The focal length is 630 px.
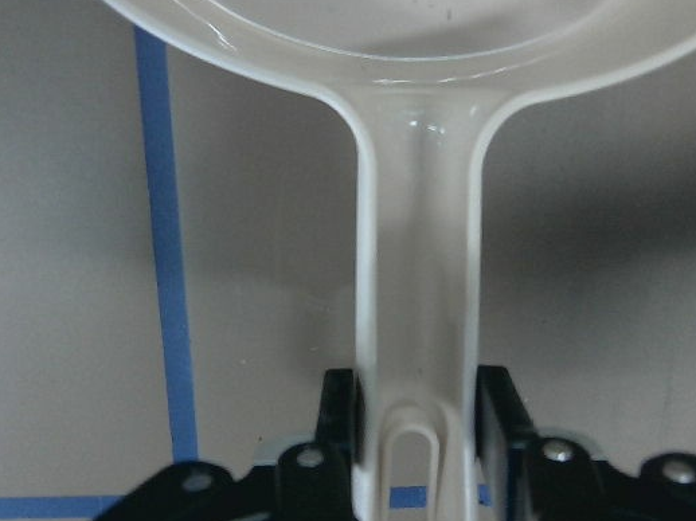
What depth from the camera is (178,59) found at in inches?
8.21

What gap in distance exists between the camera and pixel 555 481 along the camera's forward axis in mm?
98

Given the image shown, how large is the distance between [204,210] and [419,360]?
0.097 meters

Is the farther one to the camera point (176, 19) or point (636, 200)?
point (636, 200)

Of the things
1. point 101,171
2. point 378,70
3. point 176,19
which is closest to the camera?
point 176,19

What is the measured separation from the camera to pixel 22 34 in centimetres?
20.6

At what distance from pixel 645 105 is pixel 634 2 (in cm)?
3.6

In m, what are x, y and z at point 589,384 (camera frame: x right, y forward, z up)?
(0.092, 0.238, -0.048)

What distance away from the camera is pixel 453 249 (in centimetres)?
16.3

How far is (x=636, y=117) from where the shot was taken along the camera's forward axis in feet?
0.701

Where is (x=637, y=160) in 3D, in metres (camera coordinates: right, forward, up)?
(0.102, 0.217, 0.035)

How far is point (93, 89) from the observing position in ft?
0.691

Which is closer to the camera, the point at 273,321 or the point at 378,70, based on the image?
the point at 378,70

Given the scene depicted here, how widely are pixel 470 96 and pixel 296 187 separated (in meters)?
0.078

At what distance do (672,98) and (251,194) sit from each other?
14.9 centimetres

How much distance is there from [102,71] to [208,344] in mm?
101

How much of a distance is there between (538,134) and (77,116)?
0.513 feet

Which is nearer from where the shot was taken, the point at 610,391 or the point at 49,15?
the point at 49,15

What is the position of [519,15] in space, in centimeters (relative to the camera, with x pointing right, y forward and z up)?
(5.5, 19.7, 7.8)

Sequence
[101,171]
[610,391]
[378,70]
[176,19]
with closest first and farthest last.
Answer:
[176,19] < [378,70] < [101,171] < [610,391]

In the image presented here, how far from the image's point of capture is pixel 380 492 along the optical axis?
161 millimetres

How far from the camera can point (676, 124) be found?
21.4cm

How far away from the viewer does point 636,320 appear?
232 mm
